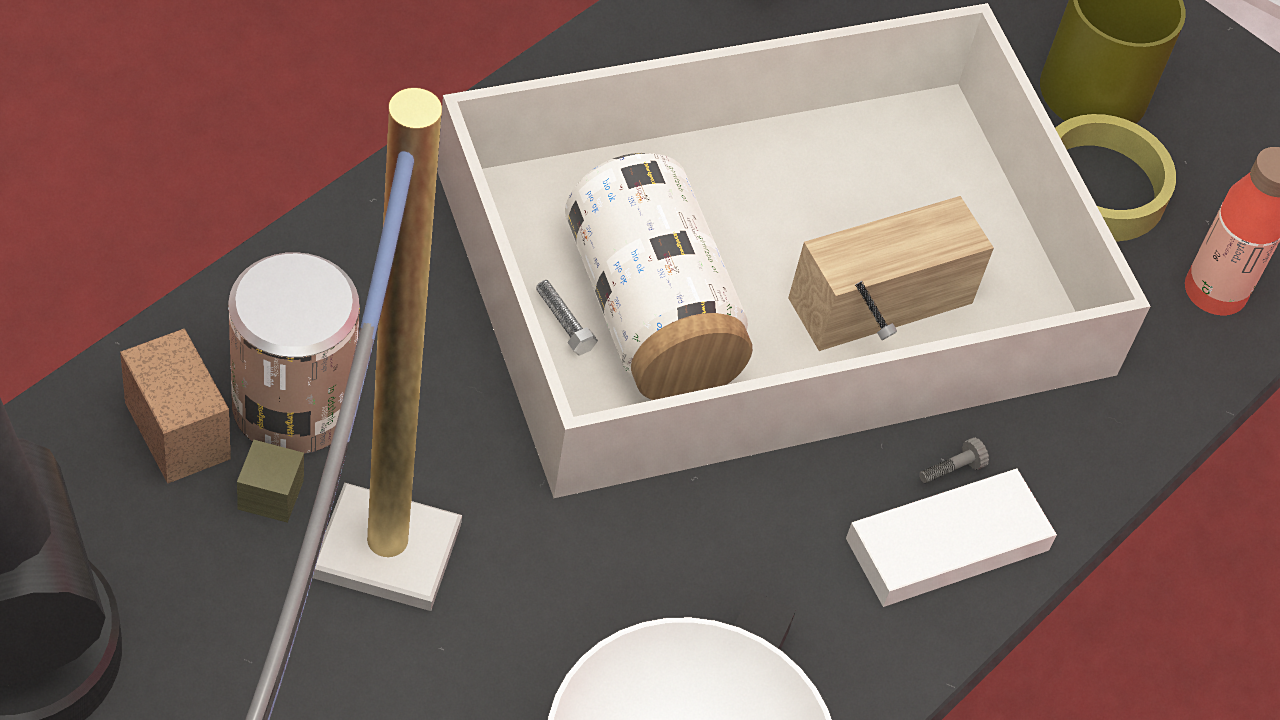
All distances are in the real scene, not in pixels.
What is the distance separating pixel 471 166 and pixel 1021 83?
373 mm

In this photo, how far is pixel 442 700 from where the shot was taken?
137.2 cm

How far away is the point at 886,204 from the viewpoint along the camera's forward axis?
1.618 meters

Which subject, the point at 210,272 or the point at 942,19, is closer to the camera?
the point at 210,272

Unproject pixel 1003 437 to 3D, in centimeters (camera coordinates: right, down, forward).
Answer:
(22.8, 4.9, 152.3)

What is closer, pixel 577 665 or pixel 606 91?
pixel 577 665

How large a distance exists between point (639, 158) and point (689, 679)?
13.21 inches

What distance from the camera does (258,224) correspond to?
2694 mm

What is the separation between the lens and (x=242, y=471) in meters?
1.408

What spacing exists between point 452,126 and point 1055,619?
121.1 centimetres

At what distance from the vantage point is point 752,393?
1432mm

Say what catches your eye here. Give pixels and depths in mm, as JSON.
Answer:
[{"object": "bolt", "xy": [874, 309], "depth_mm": 1492}]

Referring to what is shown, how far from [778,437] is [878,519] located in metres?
0.082

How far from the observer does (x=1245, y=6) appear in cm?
305.1

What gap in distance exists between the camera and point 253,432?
1442mm

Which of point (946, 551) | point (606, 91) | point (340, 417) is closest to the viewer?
point (340, 417)

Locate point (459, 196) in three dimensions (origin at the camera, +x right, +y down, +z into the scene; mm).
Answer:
(-115, -104, 1544)

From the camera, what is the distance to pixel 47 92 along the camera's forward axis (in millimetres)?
2767
